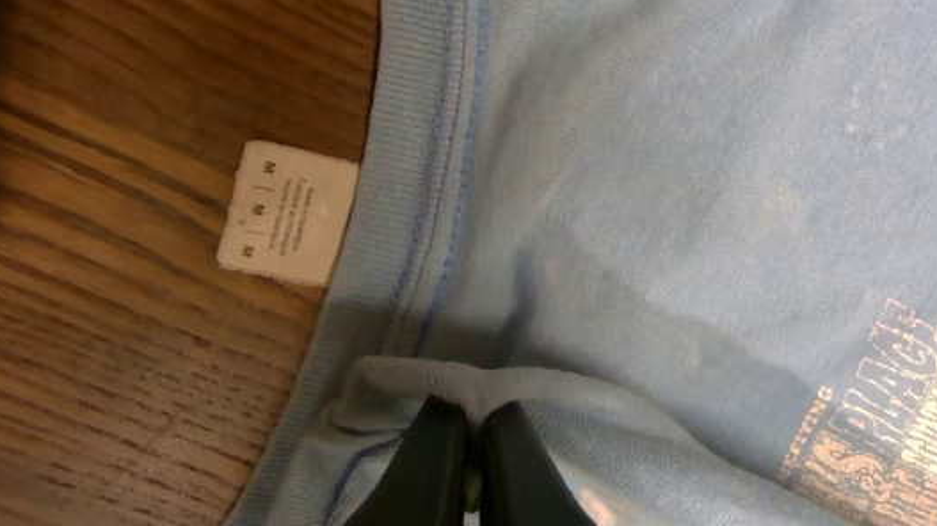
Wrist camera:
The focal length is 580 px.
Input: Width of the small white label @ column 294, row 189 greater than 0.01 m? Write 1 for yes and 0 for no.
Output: 1
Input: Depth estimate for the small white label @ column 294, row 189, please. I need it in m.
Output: 0.12 m
